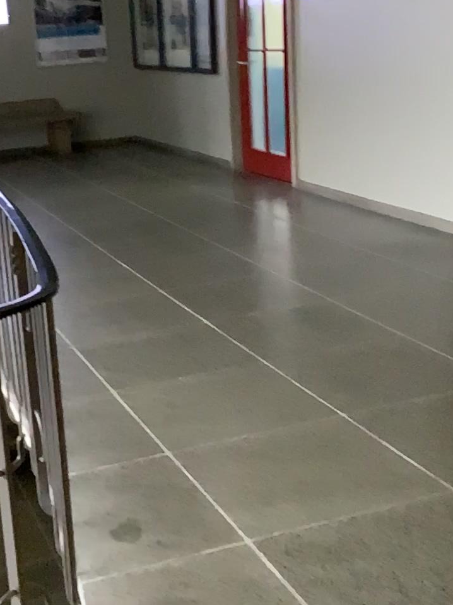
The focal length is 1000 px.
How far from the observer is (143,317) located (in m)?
4.98

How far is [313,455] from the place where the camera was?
3426mm

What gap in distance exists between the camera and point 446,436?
3.52 m

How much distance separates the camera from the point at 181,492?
321 cm

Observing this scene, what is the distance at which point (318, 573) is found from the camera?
2.72 m

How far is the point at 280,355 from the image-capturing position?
4.38 metres

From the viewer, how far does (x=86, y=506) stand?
3146mm

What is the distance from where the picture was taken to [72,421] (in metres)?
3.79

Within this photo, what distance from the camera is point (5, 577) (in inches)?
88.6
